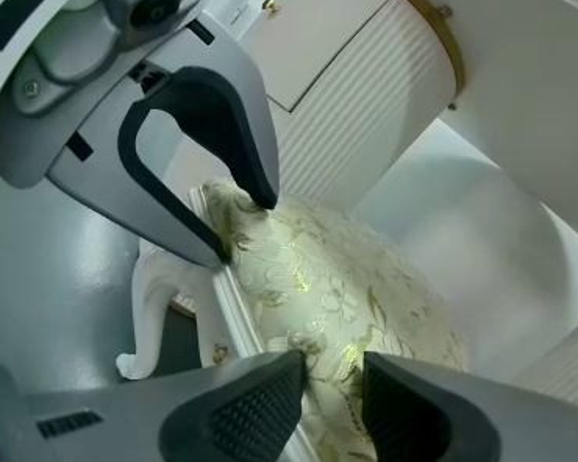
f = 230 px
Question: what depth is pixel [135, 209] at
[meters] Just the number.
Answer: 0.099

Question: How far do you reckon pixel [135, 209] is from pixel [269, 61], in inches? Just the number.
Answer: 12.1

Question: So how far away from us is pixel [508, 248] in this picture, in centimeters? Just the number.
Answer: 41.7

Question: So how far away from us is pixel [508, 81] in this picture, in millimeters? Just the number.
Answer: 214

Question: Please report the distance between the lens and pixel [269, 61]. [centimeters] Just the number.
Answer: 29.9

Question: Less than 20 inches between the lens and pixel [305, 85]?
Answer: Yes

